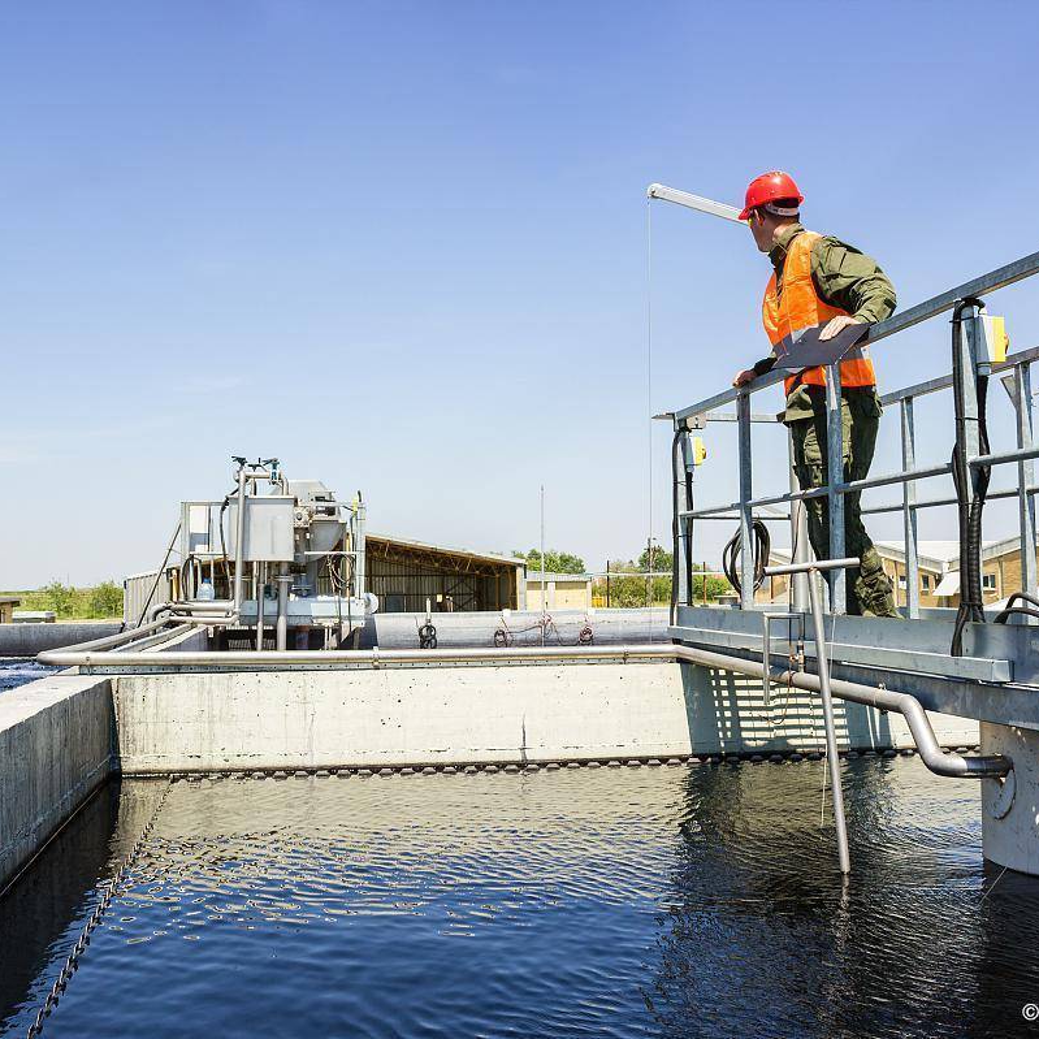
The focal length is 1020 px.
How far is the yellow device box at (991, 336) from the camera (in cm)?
532.0
